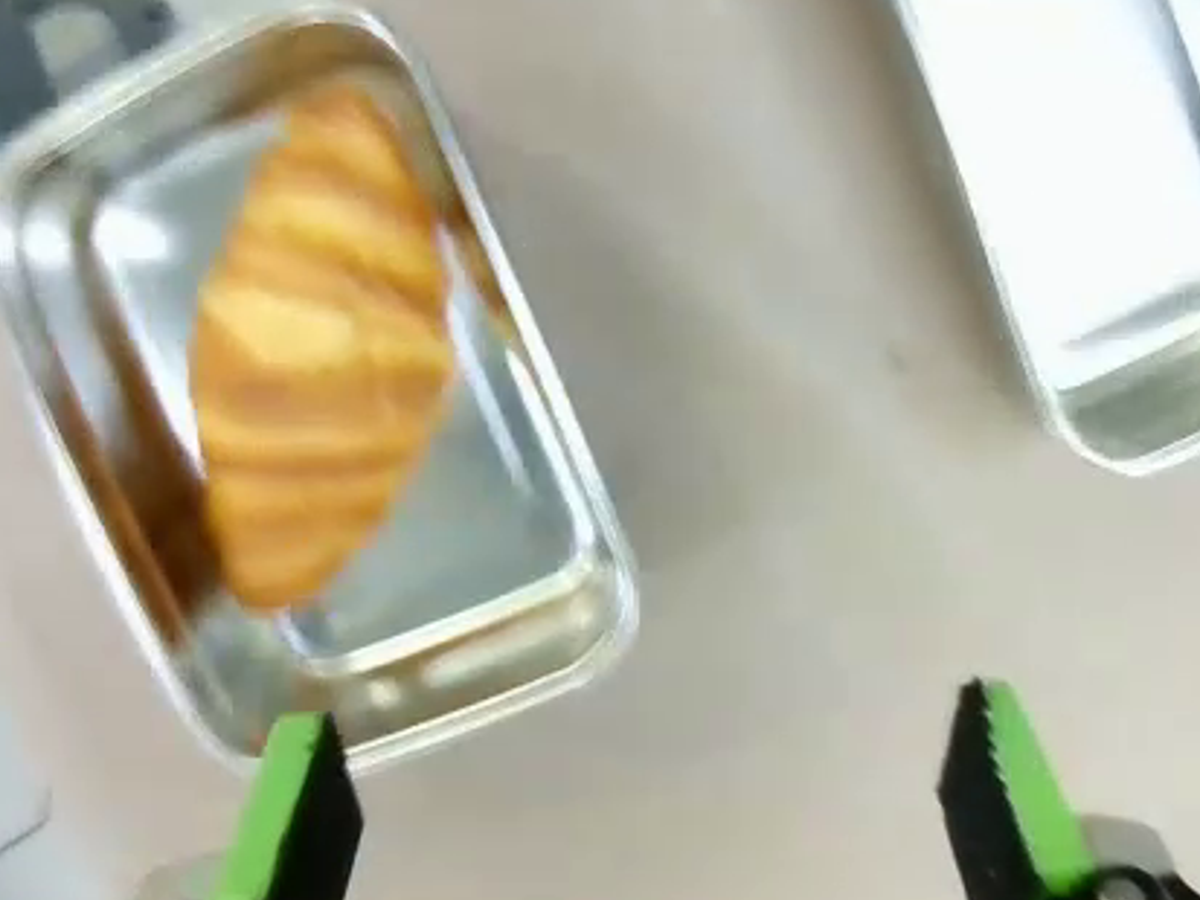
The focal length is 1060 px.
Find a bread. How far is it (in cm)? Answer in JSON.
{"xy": [315, 346], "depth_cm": 25.5}
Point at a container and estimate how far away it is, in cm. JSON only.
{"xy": [576, 497], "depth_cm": 30.8}
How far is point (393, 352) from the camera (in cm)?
26.3
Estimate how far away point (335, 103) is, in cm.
25.9
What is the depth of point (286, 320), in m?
0.254
